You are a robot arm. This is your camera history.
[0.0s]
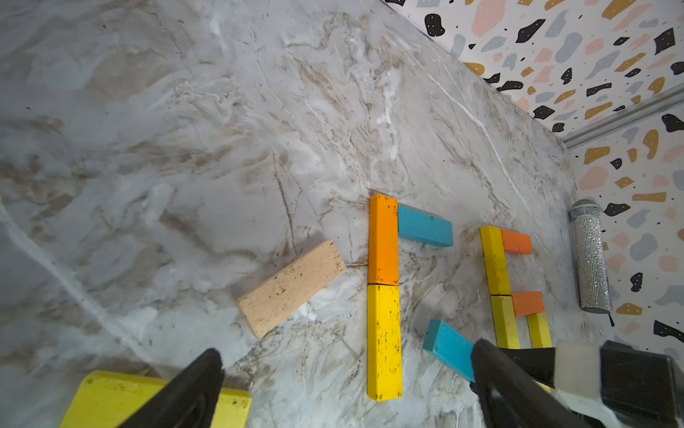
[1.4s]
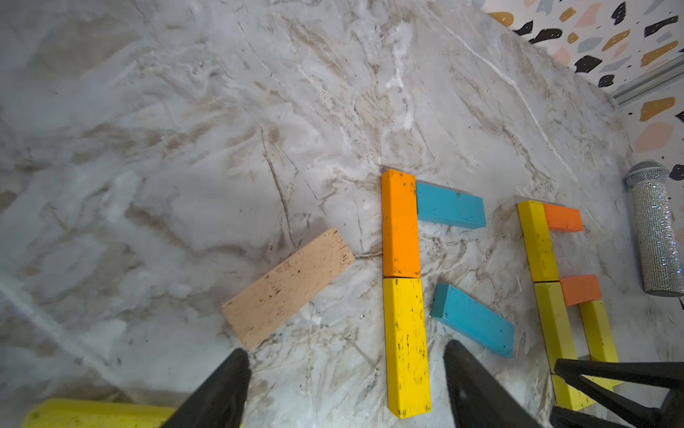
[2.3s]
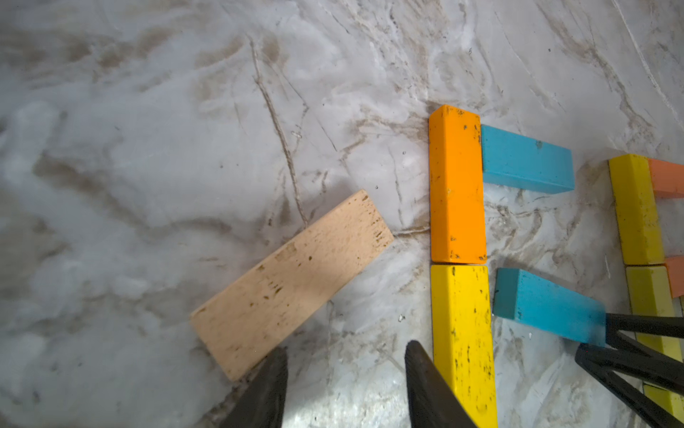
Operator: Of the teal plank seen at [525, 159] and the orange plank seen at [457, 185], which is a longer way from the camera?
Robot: The teal plank.
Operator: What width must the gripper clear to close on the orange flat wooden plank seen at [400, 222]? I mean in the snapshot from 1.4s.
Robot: 3.1 cm.
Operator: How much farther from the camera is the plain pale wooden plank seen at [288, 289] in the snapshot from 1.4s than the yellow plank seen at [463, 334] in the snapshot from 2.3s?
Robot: 2.9 cm.
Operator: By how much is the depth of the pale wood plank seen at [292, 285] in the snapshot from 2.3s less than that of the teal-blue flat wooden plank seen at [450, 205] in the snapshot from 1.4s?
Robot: 13.1 cm.
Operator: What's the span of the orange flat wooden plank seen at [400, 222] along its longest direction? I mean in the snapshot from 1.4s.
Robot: 8.7 cm.
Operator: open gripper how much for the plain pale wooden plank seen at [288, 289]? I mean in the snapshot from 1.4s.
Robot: 3.0 cm.
